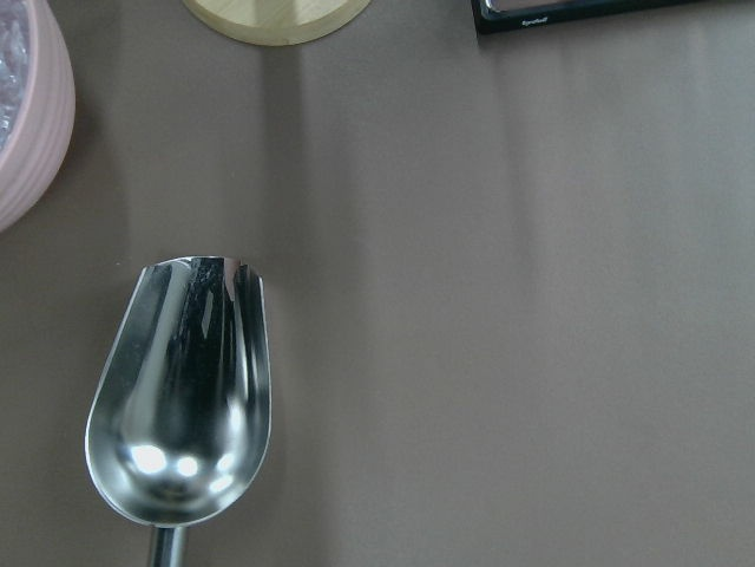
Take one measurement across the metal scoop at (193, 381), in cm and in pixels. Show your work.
Physical span ≈ 14.6 cm
Edges: (149, 524), (231, 260)
Span in the image = sqrt((231 - 149)^2 + (524 - 260)^2) = 276 px
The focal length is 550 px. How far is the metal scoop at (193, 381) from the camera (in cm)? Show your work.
Depth = focal length * physical span / span in the image = 550 * 14.6 / 276 = 29.1 cm
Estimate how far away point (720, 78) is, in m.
0.335
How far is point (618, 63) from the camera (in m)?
0.336
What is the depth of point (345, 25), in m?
0.337
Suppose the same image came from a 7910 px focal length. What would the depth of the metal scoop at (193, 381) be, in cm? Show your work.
Depth = focal length * physical span / span in the image = 7910 * 14.6 / 276 = 418.4 cm
